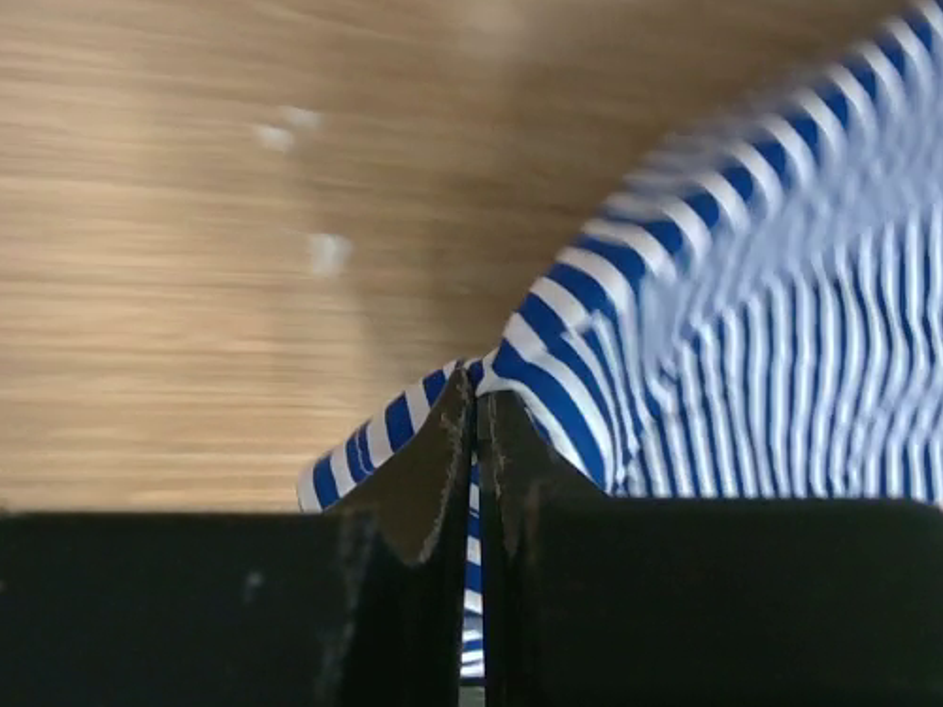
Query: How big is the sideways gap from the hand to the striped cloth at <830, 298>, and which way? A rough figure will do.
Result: Right 5 inches
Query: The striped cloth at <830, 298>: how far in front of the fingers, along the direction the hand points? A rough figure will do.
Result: 4 inches
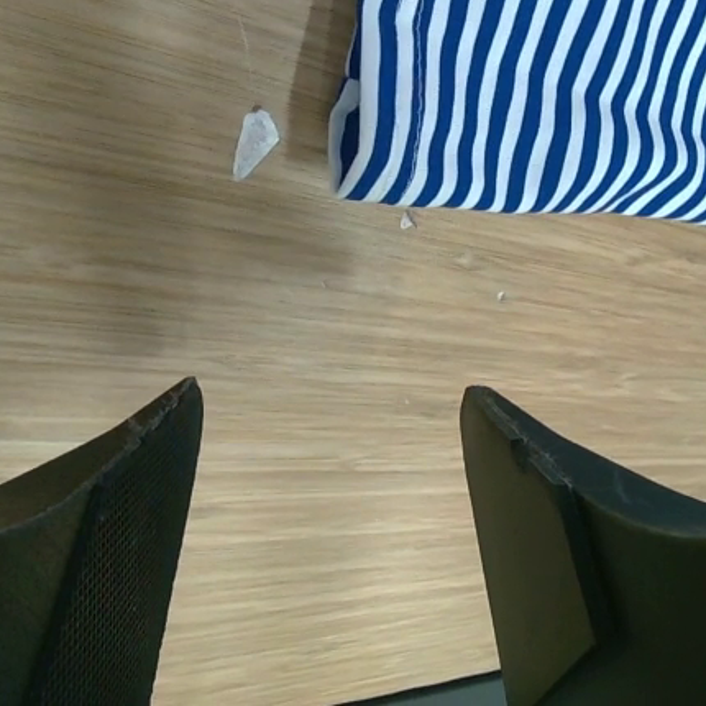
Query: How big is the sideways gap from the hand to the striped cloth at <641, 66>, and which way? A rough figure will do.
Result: Right 3 inches
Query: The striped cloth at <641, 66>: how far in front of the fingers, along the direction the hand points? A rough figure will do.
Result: 3 inches
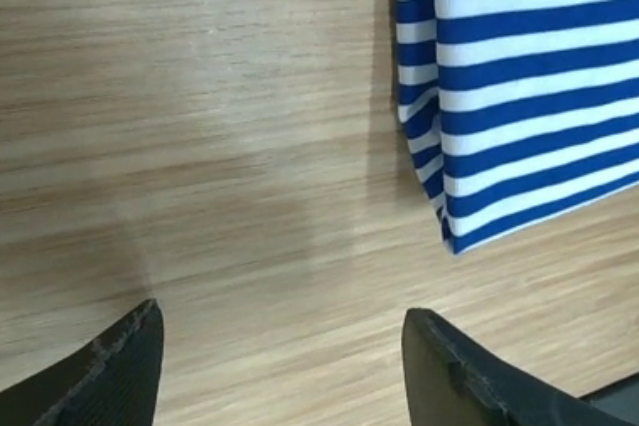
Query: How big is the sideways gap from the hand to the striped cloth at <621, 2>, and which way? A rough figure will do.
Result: Right 3 inches
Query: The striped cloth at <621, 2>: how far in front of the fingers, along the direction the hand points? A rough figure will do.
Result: 2 inches
